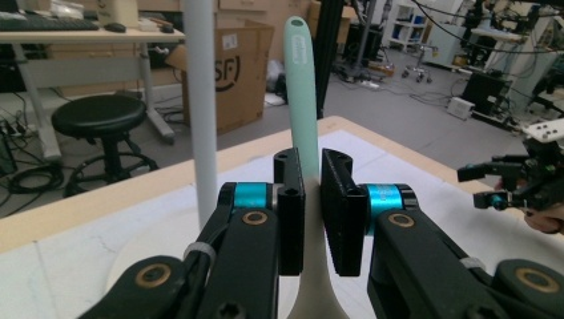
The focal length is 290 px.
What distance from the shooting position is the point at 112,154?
1.207 metres

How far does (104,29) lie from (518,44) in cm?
384.4

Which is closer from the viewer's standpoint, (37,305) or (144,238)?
(37,305)

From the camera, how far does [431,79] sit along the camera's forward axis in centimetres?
436.6

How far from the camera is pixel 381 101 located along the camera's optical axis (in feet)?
10.277

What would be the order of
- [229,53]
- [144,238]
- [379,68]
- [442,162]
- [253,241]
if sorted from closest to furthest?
[253,241] < [144,238] < [229,53] < [442,162] < [379,68]

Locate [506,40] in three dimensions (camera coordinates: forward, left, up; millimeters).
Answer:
(3233, -2528, 1349)

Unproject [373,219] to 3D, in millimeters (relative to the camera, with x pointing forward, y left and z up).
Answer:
(76, -24, -16)

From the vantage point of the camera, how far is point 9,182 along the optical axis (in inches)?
51.09

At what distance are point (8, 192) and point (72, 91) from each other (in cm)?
119.0

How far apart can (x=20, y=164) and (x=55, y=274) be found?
1536 millimetres

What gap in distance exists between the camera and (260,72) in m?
2.046

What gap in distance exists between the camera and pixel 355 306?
1.039ft

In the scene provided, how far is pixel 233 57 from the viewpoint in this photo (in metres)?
1.791

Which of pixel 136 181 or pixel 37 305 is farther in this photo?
pixel 136 181

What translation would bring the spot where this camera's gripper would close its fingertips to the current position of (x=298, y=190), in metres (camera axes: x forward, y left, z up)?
(-0.038, 0.005, -0.001)

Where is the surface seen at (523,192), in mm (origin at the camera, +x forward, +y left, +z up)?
(381, -321, -43)

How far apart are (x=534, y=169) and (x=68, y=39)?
1582 mm

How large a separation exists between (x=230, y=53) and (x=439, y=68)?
185.26 inches

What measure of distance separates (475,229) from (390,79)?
399.1cm

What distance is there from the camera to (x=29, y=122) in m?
1.735

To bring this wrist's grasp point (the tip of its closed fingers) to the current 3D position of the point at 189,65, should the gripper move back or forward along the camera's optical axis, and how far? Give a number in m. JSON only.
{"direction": "forward", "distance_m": 0.084}

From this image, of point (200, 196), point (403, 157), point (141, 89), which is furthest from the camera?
point (141, 89)

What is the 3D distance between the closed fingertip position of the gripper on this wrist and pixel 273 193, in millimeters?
35

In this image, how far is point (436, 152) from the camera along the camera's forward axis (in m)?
2.239

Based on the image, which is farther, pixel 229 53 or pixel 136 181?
pixel 229 53

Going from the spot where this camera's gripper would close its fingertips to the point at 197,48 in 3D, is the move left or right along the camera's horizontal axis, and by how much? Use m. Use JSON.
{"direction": "left", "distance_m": 0.066}
